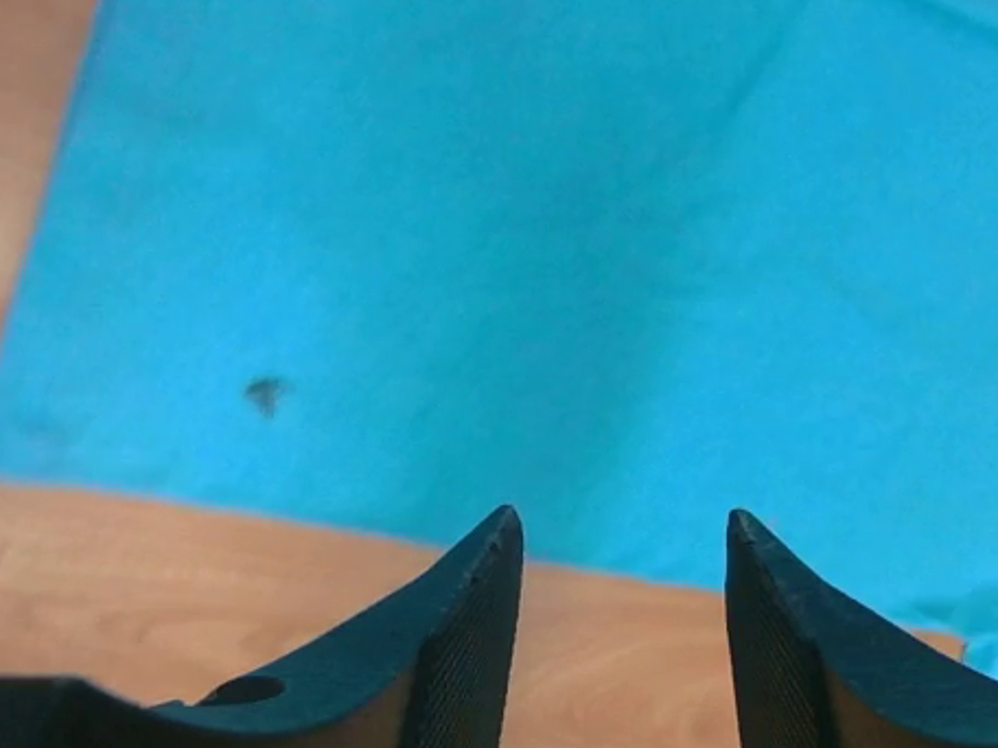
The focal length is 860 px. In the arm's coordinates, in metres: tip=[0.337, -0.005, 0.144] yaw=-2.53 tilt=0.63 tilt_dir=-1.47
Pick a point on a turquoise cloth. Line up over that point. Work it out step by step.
Turquoise cloth: at (867, 213)
Going straight down, the gripper lands at: (481, 351)
Offset right in the image ≈ 0.137 m
Offset up in the image ≈ 0.039 m
Image right, in the arm's axes = (cos(yaw), sin(yaw)) = (cos(-2.53), sin(-2.53)) = (-0.819, -0.574)
Image up, in the arm's axes = (-sin(yaw), cos(yaw)) = (0.574, -0.819)
Move = offset right · image right + offset up · image up = 0.137 · (-0.819, -0.574) + 0.039 · (0.574, -0.819) = (-0.090, -0.111) m
Target = tip + move = (0.337, -0.005) + (-0.090, -0.111) = (0.247, -0.116) m
Distance to move = √((-0.090)² + (-0.111)²) = 0.143 m
Lined up before moving (within 0.02 m)? 0.143 ≥ 0.02, so no
